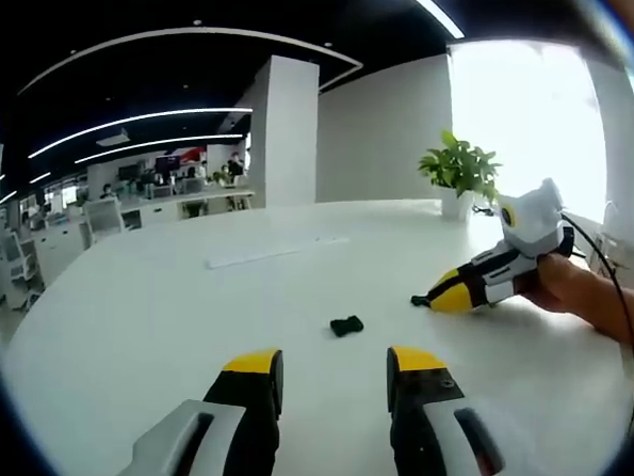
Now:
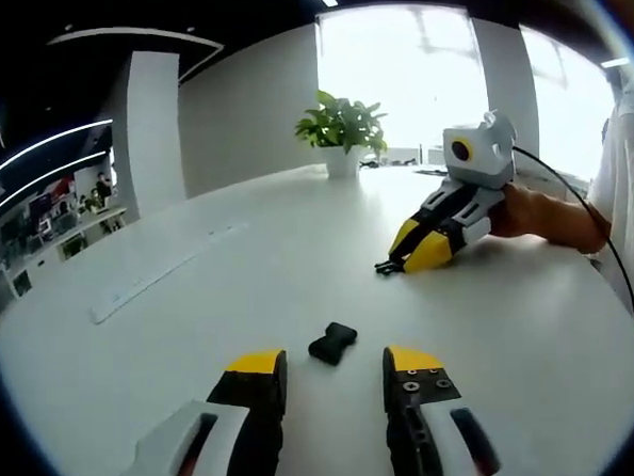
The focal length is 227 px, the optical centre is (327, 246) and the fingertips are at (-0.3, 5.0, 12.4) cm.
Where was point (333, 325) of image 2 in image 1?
[354, 317]
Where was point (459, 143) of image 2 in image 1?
[505, 210]
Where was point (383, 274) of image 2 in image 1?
[414, 305]
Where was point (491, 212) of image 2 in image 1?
[517, 279]
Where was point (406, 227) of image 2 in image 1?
[448, 275]
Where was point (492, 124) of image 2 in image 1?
[538, 194]
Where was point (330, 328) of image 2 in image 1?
[351, 317]
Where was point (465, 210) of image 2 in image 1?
[497, 271]
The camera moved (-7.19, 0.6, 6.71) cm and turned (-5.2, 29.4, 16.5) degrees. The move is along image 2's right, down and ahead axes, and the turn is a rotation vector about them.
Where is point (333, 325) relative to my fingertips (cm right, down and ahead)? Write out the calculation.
Same point in image 1: (354, 317)
Lens distortion: small
Corrected for the turn = (354, 317) rotated by (5.2, -29.4, -16.5) degrees = (253, 304)
Disparity in x = 253 - 333 = -80 px
Pixels from centre = 253 - 327 = -74 px
Depth = (focal length × move right - pixels from centre × move ahead) / disparity = (227 × (-7.19) - (-74) × 6.71) / (-80) = (-1632.13 - (-496.54)) / (-80) = -1135.59 / (-80) = 14.2 cm
Right of the camera ≈ 0.4 cm
Down from the camera ≈ 5.1 cm
Offset = (right, down, depth) - fingertips = (0.4, 5.1, 14.2) - (-0.3, 5.0, 12.4) = (0.7, 0.1, 1.8) cm
If I closed now, would that point be between the fingertips? no
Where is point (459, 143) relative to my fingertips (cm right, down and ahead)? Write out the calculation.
Same point in image 1: (505, 210)
Lens distortion: too large to triangulate
Estimated depth ≈ 18.8 cm
Right of the camera ≈ 13.7 cm
Down from the camera ≈ -10.7 cm
Offset = (right, down, depth) - fingertips = (13.7, -10.7, 18.8) - (-0.3, 5.0, 12.4) = (14.0, -15.7, 6.4) cm
If I closed now, would that point be between the fingertips? no
